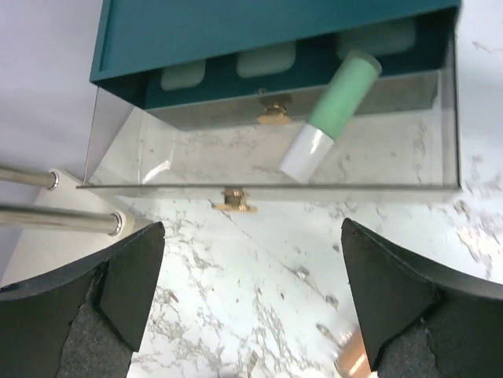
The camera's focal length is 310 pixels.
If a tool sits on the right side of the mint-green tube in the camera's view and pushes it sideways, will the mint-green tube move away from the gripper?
No

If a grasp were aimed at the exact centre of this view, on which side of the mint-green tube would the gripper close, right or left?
Left

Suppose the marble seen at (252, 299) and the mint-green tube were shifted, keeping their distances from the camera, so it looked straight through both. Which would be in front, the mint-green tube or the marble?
The mint-green tube

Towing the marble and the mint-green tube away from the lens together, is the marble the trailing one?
No

